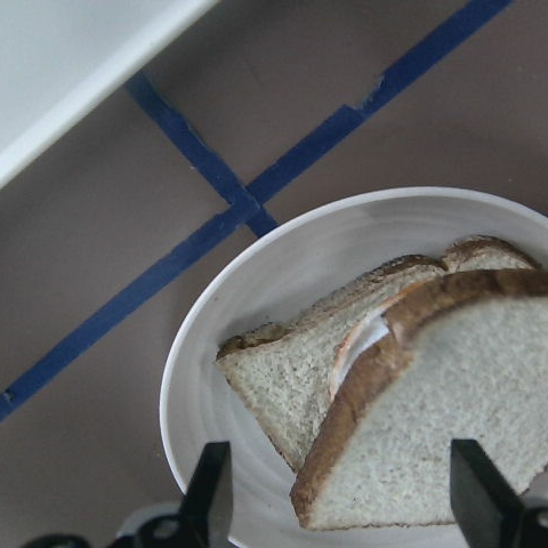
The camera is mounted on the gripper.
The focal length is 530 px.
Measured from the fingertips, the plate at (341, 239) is 3.4 in away.
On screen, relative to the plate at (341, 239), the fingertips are lower.
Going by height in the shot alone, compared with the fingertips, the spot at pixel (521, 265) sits higher.
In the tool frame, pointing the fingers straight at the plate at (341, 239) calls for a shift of 0.2 in to the right and 2.7 in up.
